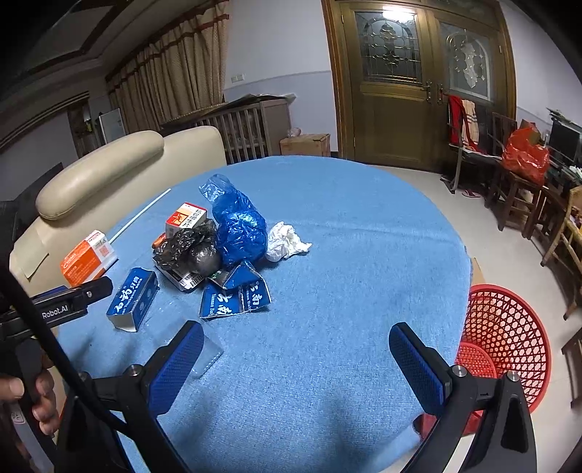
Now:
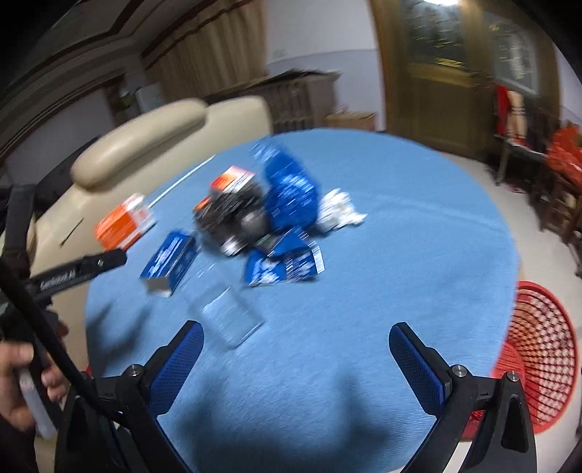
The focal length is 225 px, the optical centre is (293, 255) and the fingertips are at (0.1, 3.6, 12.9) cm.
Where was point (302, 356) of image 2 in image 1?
[261, 380]
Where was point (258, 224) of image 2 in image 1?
[211, 260]
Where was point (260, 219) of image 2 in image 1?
[213, 255]
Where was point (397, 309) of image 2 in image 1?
[348, 330]
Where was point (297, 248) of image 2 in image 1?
[248, 281]
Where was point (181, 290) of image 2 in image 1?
[146, 326]
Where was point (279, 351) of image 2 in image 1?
[239, 378]
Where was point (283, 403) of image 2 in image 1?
[249, 425]
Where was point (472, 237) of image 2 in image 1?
[420, 252]
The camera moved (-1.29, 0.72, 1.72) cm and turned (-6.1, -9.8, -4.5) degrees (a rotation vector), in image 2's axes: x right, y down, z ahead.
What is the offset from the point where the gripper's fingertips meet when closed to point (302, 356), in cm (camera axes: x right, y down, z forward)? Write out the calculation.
Same point in image 1: (261, 380)
Lens distortion: too large to triangulate
Depth ≈ 17.9 cm
Right of the camera ≈ 0.8 cm
Down from the camera ≈ 8.6 cm
Offset = (right, down, depth) − fingertips = (0.8, 8.6, 17.9) − (0.1, 3.6, 12.9) = (0.7, 5.0, 5.0) cm
Is that point where the fingertips would close? no
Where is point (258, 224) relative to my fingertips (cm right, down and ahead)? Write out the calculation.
Same point in image 1: (211, 260)
Lens distortion: small
Corrected for the turn = (211, 260) rotated by (6.1, 9.8, 4.5) degrees = (253, 232)
Disparity in y = 232 − 224 = 8 px, too small to triangulate
Depth ≈ 26.6 cm
Right of the camera = (x − centre x) × depth ÷ focal length = (258 − 293) × 26.6 ÷ 225 = -4.1 cm
Down from the camera = (y − centre y) × depth ÷ focal length = (224 − 255) × 26.6 ÷ 225 = -3.7 cm
Offset = (right, down, depth) − fingertips = (-4.1, -3.7, 26.6) − (0.1, 3.6, 12.9) = (-4.2, -7.3, 13.7) cm
Is that point where the fingertips would close? no
